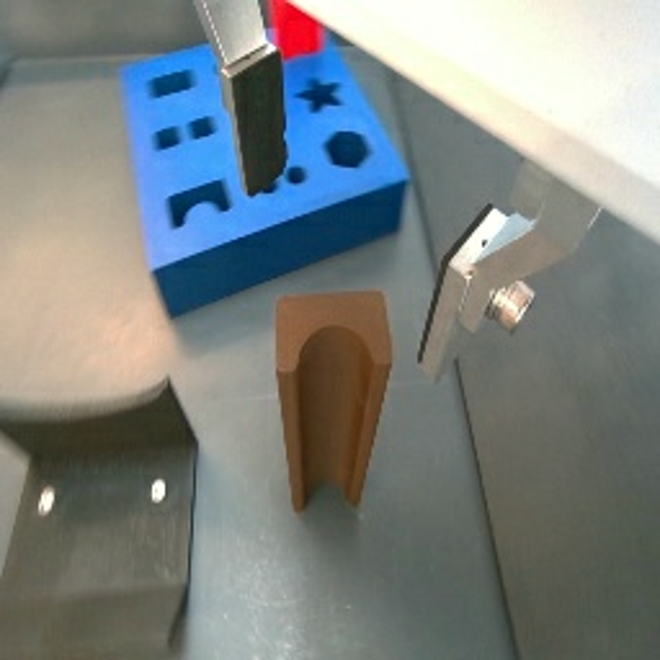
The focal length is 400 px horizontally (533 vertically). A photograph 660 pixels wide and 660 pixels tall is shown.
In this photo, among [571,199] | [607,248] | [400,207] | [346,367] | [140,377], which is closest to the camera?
[571,199]

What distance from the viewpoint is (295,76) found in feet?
1.39

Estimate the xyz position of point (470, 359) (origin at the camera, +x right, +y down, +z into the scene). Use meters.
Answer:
(0.118, 0.018, 0.318)

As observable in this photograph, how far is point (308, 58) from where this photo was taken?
438 mm

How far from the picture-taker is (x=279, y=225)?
33.4 centimetres

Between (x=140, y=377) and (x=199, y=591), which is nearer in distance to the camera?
(x=199, y=591)

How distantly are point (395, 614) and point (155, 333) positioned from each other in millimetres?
249

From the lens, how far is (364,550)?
0.895ft

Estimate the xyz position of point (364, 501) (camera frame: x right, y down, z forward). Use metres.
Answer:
(0.030, 0.092, 0.287)

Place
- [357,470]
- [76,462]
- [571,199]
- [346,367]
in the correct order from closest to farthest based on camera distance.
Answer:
[571,199], [346,367], [357,470], [76,462]

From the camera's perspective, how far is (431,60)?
8.3 centimetres

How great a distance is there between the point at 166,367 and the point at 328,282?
0.495 feet

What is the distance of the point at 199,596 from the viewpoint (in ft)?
0.85

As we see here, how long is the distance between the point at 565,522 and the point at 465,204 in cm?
21.1

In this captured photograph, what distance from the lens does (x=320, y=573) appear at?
0.27 meters

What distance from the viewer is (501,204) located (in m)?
0.33

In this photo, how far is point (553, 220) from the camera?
9.1 cm

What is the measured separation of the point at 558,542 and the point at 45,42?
2.222 feet

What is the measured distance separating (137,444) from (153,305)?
107 millimetres

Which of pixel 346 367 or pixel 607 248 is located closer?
pixel 346 367

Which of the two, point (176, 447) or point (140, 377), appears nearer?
point (176, 447)

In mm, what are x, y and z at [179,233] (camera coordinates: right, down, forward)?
(-116, -59, 326)

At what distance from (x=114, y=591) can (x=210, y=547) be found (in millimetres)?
60
